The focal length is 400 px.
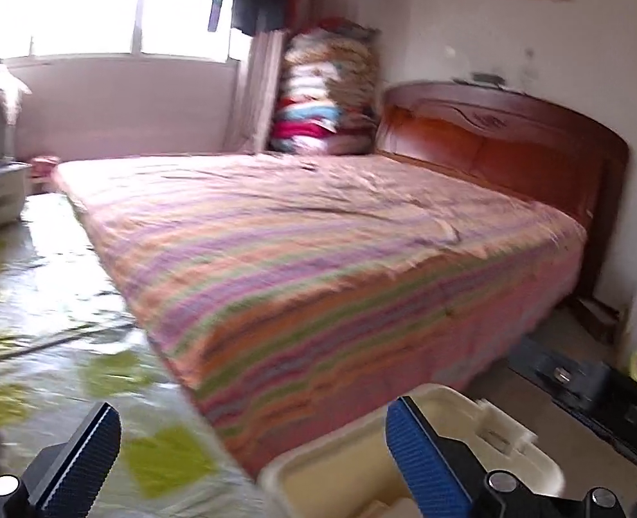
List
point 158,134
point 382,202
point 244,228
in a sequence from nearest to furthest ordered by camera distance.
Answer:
point 244,228
point 382,202
point 158,134

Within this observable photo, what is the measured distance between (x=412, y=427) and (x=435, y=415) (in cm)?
28.0

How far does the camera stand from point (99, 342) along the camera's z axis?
342 mm

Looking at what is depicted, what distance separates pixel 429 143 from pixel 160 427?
2.406 meters

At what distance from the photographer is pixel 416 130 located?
2.438m

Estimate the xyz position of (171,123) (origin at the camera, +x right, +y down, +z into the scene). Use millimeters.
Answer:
(-1056, -1036, 2679)

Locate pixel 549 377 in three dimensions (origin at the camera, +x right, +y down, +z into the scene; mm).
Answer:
(105, 48, 148)

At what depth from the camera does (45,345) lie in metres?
0.316

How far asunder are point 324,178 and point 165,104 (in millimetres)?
1850

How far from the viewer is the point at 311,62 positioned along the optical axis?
8.586 feet

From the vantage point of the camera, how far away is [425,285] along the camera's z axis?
26.04 inches

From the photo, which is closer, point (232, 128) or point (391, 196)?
point (391, 196)

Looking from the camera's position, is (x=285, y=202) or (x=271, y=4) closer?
(x=285, y=202)

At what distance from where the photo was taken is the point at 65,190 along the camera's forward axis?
3.446 ft

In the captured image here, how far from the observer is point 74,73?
6.775 ft

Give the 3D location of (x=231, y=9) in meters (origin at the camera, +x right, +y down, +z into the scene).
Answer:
(-0.536, -1.794, 2.369)

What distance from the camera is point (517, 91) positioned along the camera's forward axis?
1.953m

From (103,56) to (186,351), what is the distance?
2663 millimetres

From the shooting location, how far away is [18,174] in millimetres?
606

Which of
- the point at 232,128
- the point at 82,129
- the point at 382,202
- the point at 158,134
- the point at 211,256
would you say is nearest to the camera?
the point at 211,256

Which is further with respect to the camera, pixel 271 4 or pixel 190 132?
pixel 190 132

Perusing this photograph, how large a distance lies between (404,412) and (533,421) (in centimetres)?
128.6

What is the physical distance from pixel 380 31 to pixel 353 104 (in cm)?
66.4
